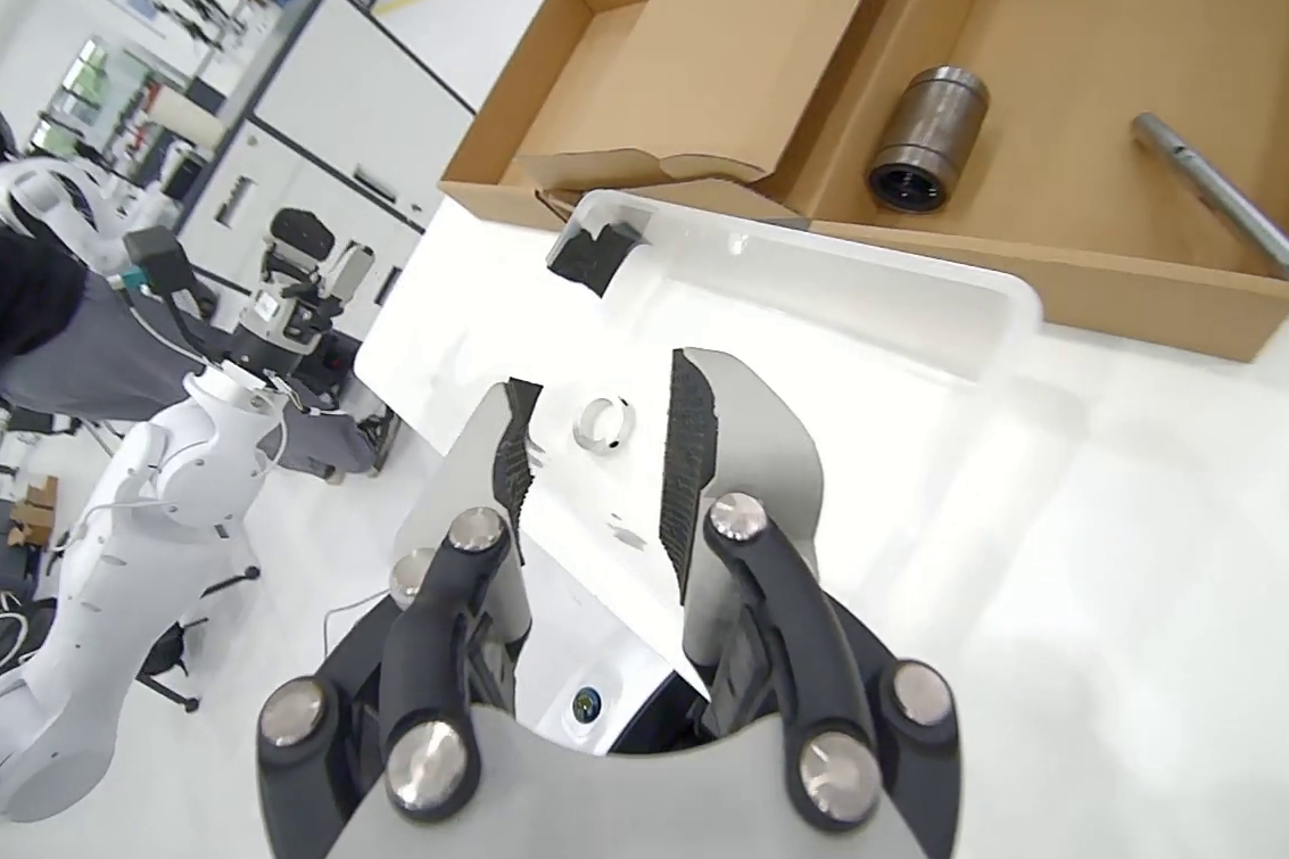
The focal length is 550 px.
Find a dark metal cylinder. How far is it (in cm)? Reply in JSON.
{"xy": [928, 138], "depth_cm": 31.4}
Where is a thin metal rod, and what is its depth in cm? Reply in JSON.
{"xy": [1219, 196], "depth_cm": 22.4}
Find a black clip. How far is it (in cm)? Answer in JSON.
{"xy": [595, 256], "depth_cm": 40.9}
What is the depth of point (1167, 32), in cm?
29.3
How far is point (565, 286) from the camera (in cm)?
53.2
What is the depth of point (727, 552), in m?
0.083
